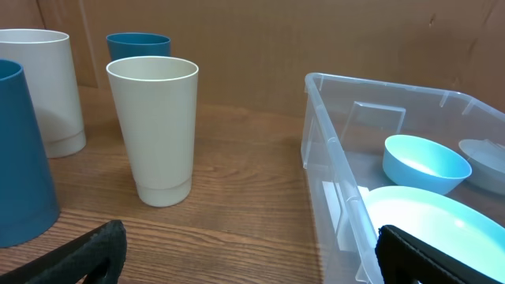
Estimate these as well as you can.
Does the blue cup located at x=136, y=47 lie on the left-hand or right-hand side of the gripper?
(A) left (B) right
A
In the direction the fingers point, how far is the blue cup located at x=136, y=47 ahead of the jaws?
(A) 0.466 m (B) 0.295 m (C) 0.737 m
B
